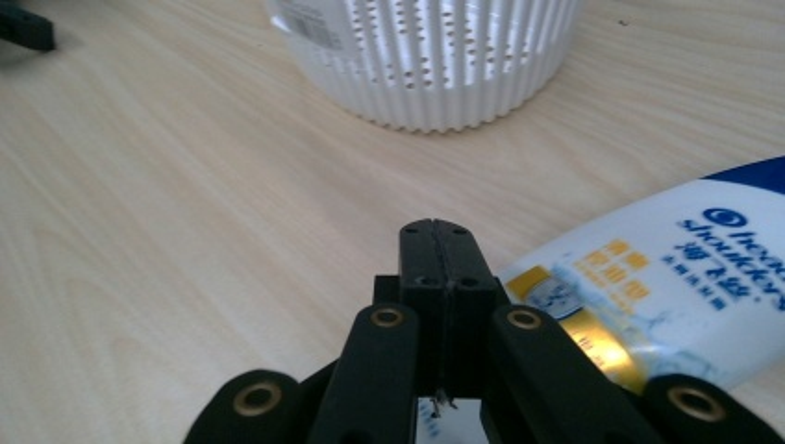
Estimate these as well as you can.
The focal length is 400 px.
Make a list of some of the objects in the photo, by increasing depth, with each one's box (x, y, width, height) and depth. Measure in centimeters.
black plastic part: [489, 305, 174, 139]; 6.5 cm
black plastic part: [642, 376, 141, 68]; 6.6 cm
black plastic part: [307, 303, 111, 141]; 6.7 cm
black plastic part: [185, 370, 115, 74]; 7.2 cm
black plastic part: [400, 220, 107, 178]; 10.0 cm
white plastic basket: [268, 0, 315, 131]; 15.0 cm

